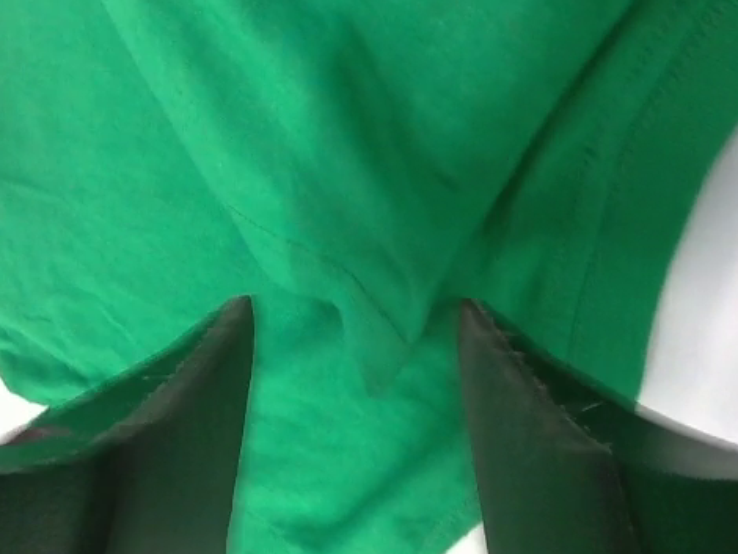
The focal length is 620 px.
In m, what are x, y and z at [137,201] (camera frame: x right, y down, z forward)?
(-0.096, -0.031, 0.241)

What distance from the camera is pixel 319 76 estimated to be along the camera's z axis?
0.180 metres

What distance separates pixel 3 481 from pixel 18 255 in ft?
0.897

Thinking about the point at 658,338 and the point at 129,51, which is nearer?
the point at 658,338

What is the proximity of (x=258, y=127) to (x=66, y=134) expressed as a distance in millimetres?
114

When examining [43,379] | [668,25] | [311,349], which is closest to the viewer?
[668,25]

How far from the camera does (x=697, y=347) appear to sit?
0.517 ft

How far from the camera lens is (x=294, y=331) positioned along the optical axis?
0.206 metres

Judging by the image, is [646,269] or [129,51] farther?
[129,51]

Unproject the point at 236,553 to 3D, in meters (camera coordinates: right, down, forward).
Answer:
(-0.057, 0.115, 0.239)

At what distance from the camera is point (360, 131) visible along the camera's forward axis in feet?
0.589

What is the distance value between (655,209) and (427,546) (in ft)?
0.420

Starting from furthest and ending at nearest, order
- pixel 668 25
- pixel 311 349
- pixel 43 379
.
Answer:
pixel 43 379
pixel 311 349
pixel 668 25

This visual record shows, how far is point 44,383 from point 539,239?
0.238 m

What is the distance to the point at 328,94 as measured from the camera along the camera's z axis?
18.0 centimetres

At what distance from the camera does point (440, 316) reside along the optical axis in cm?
17.7

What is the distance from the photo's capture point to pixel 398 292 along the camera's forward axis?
0.181m

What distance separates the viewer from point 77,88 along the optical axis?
249 millimetres

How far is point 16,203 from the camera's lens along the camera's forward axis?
0.275 m

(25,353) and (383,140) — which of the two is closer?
(383,140)

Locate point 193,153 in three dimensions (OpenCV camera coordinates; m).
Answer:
(-0.066, -0.046, 0.218)

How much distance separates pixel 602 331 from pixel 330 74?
0.352 ft

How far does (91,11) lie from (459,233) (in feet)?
0.577
